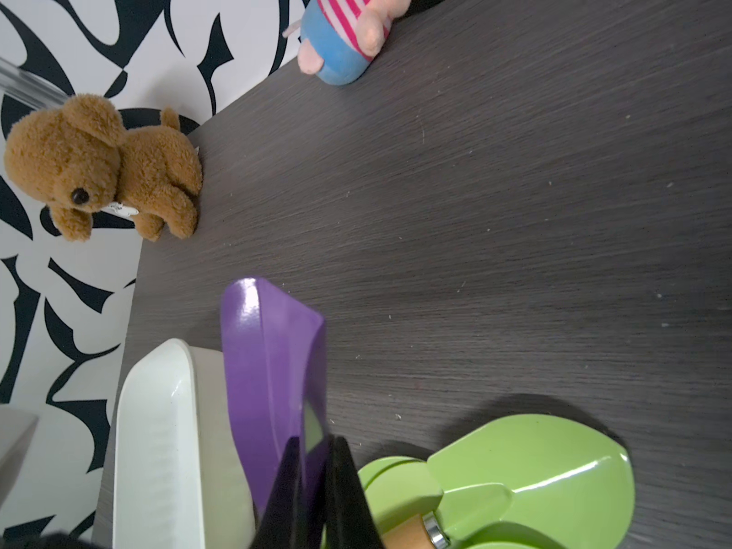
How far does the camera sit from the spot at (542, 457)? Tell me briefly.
About 18.5 cm.
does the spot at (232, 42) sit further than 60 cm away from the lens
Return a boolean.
False
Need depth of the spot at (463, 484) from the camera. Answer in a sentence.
I'd say 19.6 cm.
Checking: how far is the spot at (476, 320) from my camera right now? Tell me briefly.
Approximately 22.3 cm.
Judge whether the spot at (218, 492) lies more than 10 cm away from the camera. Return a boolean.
True
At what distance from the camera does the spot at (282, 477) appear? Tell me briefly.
Estimated at 7.6 cm.
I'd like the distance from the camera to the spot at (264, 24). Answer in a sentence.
The camera is 40.8 cm from the spot at (264, 24).
